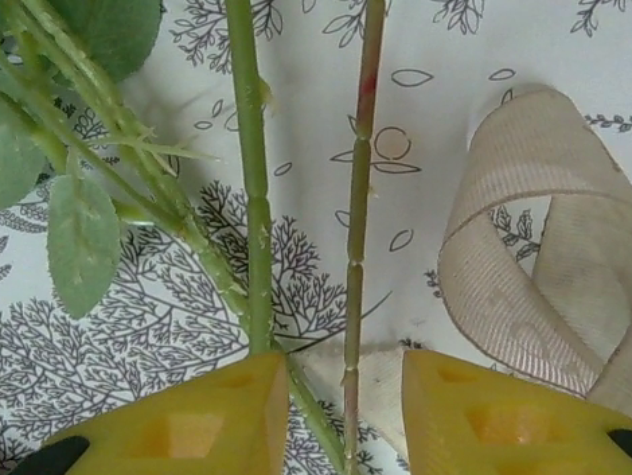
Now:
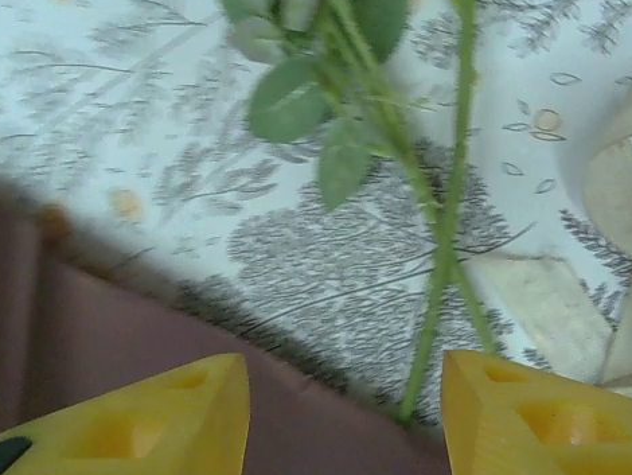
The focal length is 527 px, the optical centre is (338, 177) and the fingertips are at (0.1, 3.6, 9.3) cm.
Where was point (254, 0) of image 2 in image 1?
out of view
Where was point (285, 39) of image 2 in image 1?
out of view
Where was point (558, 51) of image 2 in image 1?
[398, 34]
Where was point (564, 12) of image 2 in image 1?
out of view
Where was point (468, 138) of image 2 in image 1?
[273, 183]
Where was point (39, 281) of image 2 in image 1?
out of view
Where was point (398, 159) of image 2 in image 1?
[170, 227]
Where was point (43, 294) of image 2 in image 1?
out of view
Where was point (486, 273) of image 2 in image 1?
[332, 367]
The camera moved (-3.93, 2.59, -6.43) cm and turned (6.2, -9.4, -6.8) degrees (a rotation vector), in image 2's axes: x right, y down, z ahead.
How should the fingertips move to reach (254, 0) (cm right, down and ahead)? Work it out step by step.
In image 1: out of view, so can't triangulate
Estimated depth ≈ 19.0 cm
Right of the camera = (x - centre x) · depth / focal length = (254 - 338) · 19.0 / 527 = -3.0 cm
Down from the camera = (y - centre y) · depth / focal length = (0 - 177) · 19.0 / 527 = -6.4 cm
Offset = (right, down, depth) - fingertips = (-3.0, -6.4, 19.0) - (0.1, 3.6, 9.3) = (-3.1, -10.0, 9.7) cm
Between the fingers? no
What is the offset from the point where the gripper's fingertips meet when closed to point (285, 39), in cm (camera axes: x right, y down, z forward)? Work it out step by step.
In image 1: out of view, so can't triangulate
Estimated depth ≈ 18.8 cm
Right of the camera = (x - centre x) · depth / focal length = (285 - 338) · 18.8 / 527 = -1.9 cm
Down from the camera = (y - centre y) · depth / focal length = (39 - 177) · 18.8 / 527 = -4.9 cm
Offset = (right, down, depth) - fingertips = (-1.9, -4.9, 18.8) - (0.1, 3.6, 9.3) = (-2.0, -8.5, 9.5) cm
Between the fingers? no
